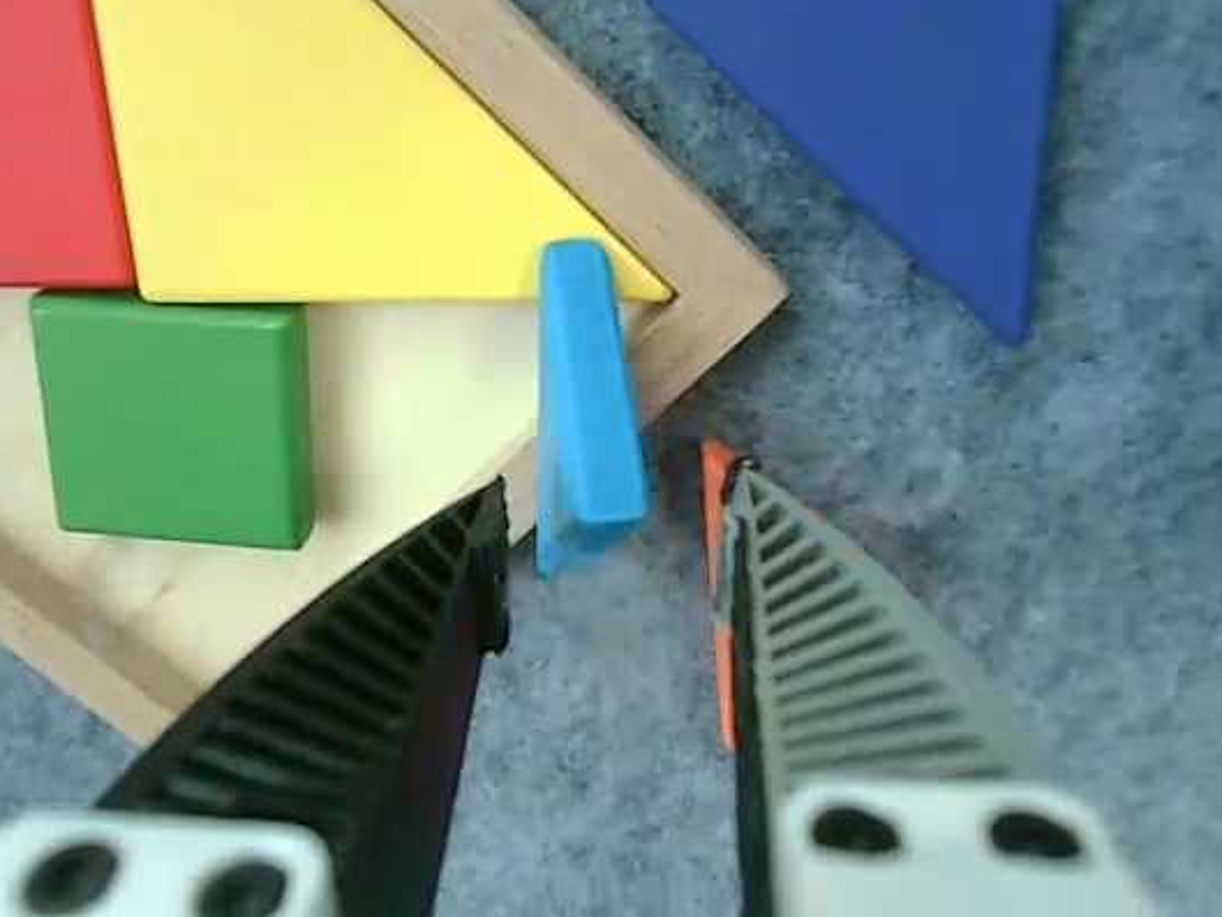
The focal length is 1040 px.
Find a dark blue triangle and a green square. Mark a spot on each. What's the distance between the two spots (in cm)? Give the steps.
Dark blue triangle: at (904, 86), depth ≈ 12.0 cm
Green square: at (179, 414), depth ≈ 14.3 cm
Gap in the image plane ≈ 10.0 cm
Depth gap = 14.3 − 12.0 = 2.3 cm
Distance = √(gap in the image plane² + depth gap²) = √(10.0² + 2.3²) = 10.3 cm
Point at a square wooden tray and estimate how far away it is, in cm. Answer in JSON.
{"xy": [728, 292], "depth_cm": 13.0}
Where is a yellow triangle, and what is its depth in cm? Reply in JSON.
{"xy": [294, 86], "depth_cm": 12.6}
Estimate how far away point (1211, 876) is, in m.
0.167
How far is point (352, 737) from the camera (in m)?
0.089
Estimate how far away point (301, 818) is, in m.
0.080
